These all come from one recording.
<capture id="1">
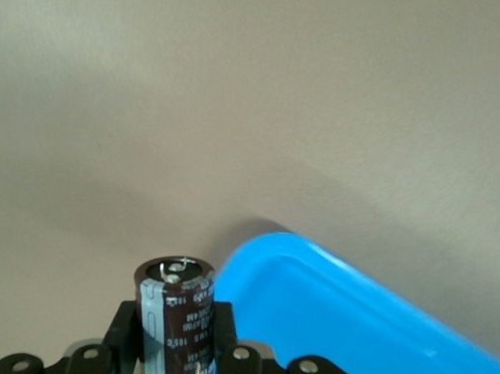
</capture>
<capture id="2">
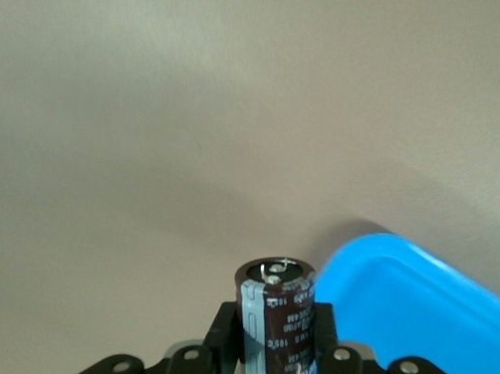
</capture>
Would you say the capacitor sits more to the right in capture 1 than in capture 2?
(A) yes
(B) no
B
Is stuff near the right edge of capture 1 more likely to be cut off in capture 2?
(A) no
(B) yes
B
